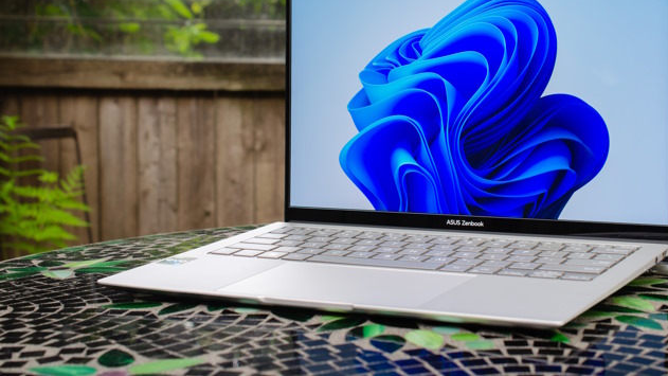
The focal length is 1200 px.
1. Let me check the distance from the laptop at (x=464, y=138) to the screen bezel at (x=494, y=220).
6.5 centimetres
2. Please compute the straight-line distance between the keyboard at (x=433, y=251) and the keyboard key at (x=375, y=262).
4.7 centimetres
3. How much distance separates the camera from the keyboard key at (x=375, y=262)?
80.4 centimetres
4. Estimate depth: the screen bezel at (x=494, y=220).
89.3 centimetres
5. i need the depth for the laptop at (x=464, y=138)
89.4 centimetres
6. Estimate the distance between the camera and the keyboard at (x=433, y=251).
82.8 centimetres
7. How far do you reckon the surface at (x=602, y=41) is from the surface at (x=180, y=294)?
35.7 centimetres
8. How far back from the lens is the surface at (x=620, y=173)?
86.8 centimetres
